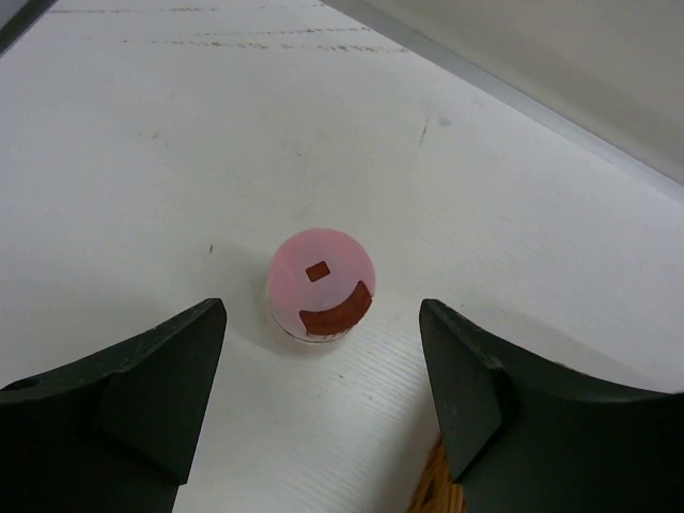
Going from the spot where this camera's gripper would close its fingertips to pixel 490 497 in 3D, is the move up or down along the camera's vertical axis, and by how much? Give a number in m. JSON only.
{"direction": "down", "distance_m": 0.032}

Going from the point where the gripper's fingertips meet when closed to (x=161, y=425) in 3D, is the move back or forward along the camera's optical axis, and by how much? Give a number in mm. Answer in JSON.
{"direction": "back", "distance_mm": 50}

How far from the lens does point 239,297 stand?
0.906 ft

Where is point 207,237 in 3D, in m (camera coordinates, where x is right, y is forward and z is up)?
(-0.086, 0.283, 0.017)

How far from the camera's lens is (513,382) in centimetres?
7.4

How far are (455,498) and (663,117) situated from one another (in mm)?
324

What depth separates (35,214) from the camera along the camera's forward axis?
0.895ft

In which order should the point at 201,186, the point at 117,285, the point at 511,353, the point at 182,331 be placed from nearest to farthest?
the point at 511,353 < the point at 182,331 < the point at 117,285 < the point at 201,186

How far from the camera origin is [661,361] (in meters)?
0.30

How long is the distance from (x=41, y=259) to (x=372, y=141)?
24.2 centimetres

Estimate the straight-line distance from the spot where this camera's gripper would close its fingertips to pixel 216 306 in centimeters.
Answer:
3.7

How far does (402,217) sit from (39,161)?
0.26 m

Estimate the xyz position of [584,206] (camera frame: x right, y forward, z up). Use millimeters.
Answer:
(198, 328, 44)

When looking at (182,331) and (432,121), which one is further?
(432,121)

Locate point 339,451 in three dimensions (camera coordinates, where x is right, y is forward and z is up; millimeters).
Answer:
(3, 261, -119)

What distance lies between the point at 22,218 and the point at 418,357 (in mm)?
278

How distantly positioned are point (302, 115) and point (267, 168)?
0.05 m

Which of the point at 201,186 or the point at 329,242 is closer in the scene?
the point at 329,242

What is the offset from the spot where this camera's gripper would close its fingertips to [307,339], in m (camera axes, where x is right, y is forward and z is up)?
(-0.008, 0.044, -0.019)

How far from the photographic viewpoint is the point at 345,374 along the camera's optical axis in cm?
27.3

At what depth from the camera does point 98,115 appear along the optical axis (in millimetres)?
295

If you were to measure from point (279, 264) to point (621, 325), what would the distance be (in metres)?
0.27

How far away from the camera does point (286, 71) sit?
1.061 feet

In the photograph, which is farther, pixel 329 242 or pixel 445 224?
pixel 445 224

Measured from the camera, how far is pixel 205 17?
32.6cm

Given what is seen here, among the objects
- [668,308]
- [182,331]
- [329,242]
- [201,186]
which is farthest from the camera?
[668,308]

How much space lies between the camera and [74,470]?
6.7 cm
